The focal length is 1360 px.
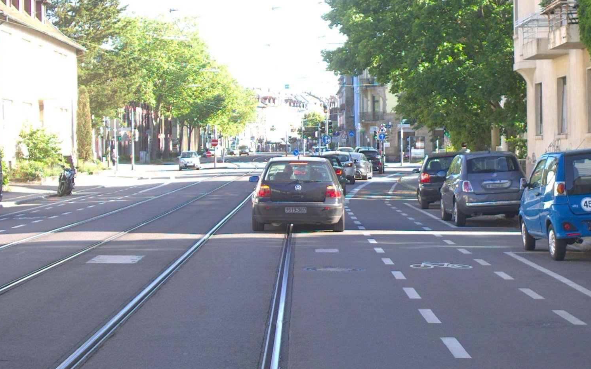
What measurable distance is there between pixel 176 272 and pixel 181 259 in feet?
5.25

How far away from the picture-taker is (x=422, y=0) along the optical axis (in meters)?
45.3

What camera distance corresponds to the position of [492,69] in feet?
140

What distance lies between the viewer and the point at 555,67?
126 ft

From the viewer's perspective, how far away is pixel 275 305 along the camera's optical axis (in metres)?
13.6

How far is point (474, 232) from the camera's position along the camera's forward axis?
82.5 feet

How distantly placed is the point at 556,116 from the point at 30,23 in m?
33.8

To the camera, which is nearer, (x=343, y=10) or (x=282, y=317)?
(x=282, y=317)

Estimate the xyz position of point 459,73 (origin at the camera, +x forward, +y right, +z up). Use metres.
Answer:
(43.79, 5.32, 3.58)

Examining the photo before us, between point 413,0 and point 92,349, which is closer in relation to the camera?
point 92,349

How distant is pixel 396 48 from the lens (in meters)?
44.3

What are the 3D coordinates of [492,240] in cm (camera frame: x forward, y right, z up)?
(2300, 335, -95)

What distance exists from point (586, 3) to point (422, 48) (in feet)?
45.6

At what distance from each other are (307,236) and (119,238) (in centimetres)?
325

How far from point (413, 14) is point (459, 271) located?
2861cm

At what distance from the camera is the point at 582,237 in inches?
728

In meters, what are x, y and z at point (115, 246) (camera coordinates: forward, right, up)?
(21.66, -2.86, -0.98)

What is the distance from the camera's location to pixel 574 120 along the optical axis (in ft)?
120

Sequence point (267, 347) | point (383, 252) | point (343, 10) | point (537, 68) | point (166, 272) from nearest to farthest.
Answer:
point (267, 347) < point (166, 272) < point (383, 252) < point (537, 68) < point (343, 10)

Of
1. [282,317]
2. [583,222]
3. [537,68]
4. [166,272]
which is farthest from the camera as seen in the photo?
[537,68]

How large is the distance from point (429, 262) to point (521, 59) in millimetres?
26432

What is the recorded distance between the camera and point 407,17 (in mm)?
45131
